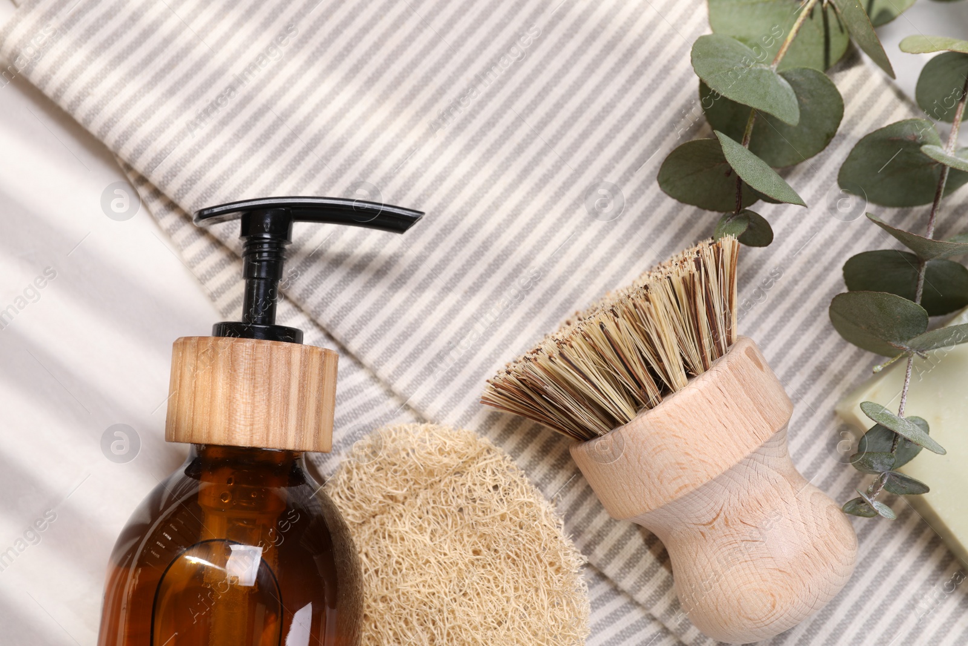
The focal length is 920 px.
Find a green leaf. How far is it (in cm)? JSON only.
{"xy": [774, 130], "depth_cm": 26.0}
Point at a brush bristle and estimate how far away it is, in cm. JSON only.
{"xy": [628, 347], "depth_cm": 22.4}
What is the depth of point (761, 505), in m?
0.233
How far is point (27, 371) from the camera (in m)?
0.255
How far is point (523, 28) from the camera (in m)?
0.266
